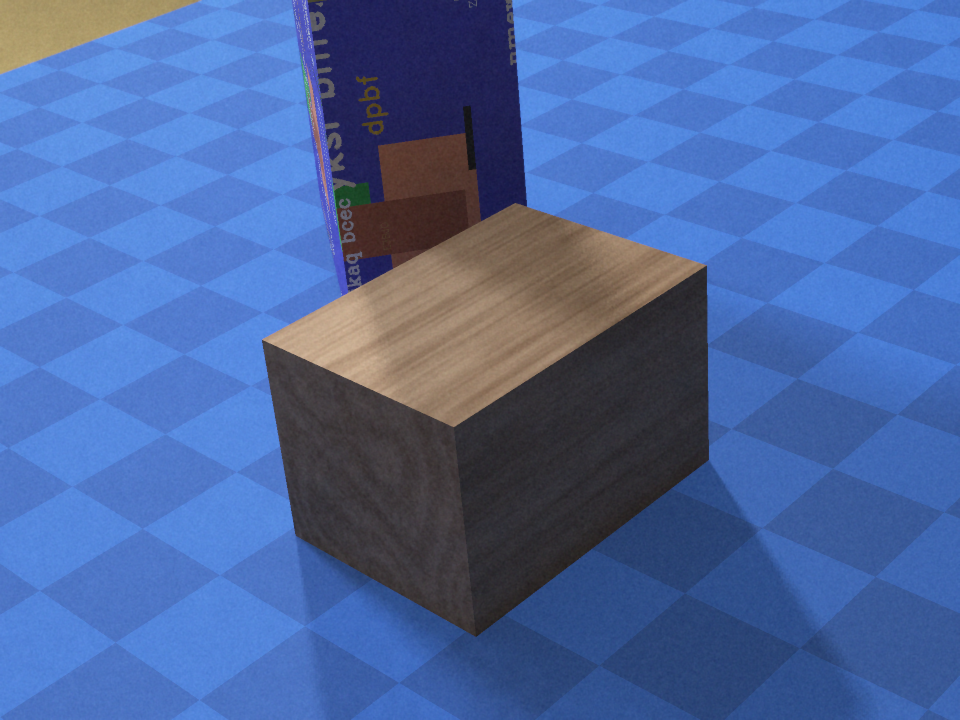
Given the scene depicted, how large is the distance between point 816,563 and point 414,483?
0.07 meters

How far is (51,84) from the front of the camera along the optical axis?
0.50 m

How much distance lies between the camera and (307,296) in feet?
1.21

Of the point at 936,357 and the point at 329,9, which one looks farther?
the point at 936,357

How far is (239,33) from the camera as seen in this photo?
1.736 ft

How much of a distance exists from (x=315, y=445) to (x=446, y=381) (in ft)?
0.10

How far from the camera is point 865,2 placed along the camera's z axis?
0.51 m

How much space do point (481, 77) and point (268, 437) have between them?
0.08 m

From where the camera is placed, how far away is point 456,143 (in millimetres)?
312

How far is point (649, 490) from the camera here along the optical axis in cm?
28.7

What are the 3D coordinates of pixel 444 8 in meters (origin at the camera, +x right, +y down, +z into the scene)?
(-0.007, -0.065, 0.298)

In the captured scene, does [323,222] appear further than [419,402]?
Yes

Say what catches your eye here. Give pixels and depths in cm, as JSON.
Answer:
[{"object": "block", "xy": [492, 408], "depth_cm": 24.7}]

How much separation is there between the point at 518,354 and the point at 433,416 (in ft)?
0.07

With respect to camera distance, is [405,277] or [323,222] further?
[323,222]

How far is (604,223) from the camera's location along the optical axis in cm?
38.7

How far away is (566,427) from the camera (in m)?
0.26

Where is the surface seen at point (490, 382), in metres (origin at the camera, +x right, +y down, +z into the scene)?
(0.002, 0.003, 0.251)
